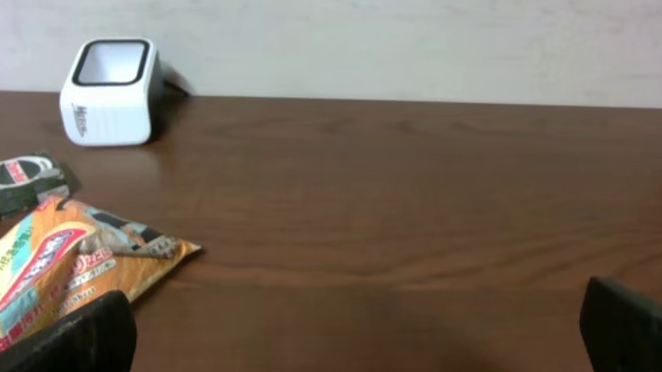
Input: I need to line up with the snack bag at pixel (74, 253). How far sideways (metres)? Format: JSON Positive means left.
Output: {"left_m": 0.176}
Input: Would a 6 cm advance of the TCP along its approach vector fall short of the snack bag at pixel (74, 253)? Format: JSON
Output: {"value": true}
